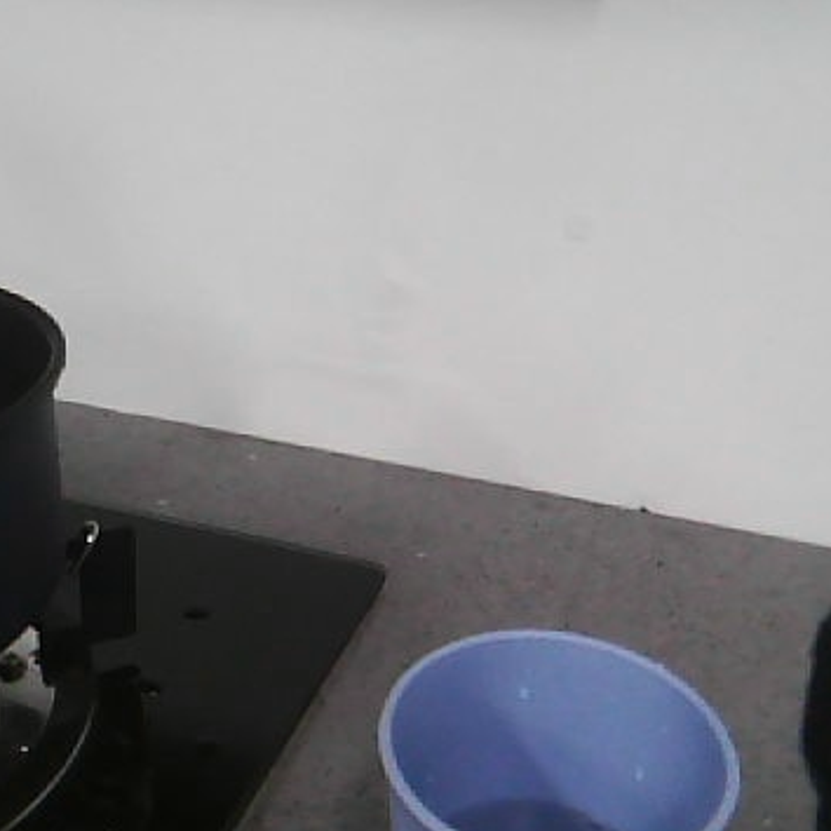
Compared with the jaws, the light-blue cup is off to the right.
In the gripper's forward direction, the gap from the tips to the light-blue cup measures 15.8 cm.
